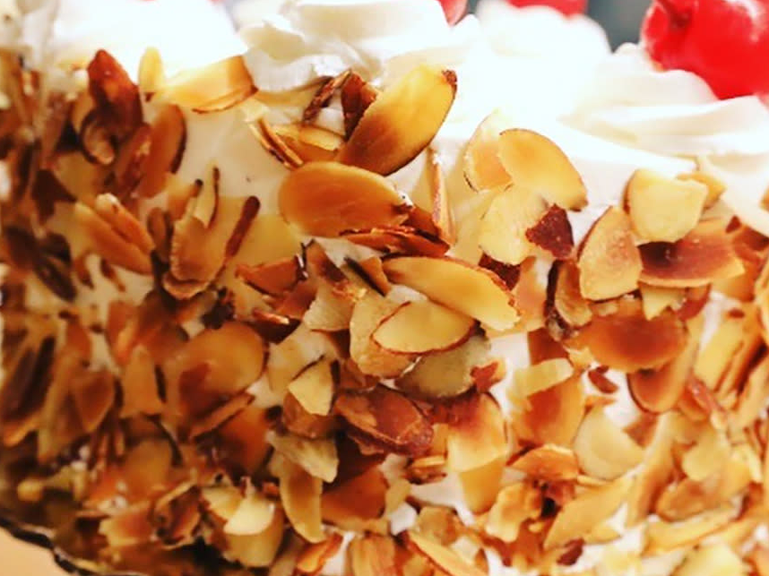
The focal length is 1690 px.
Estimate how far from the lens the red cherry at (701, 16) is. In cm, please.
I'd say 27 cm.
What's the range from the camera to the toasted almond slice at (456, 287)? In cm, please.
Around 25 cm.
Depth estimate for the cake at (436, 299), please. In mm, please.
Roughly 248 mm from the viewpoint.
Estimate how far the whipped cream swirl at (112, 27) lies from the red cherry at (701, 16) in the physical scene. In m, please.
I get 0.10 m.
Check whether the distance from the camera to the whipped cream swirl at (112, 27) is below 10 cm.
Nope
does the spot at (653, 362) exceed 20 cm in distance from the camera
Yep
